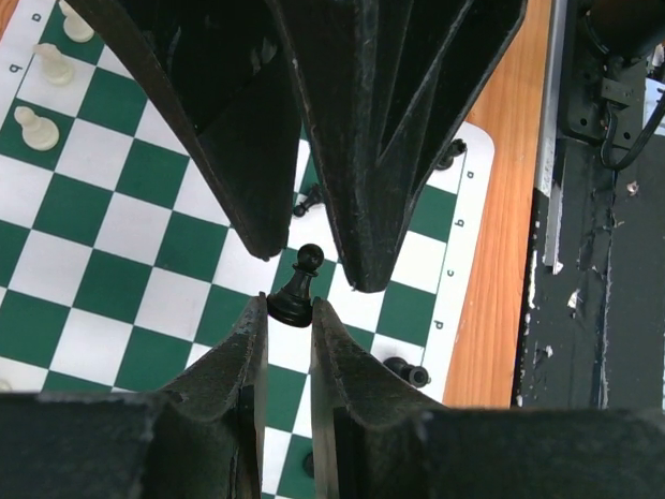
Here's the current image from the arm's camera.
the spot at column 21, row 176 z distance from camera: 26.2 cm.
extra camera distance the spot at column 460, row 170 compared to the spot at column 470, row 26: 23.2 cm.
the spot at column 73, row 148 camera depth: 27.3 cm.
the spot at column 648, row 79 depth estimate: 40.7 cm.
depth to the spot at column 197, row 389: 7.7 cm.
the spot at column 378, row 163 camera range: 9.9 cm.
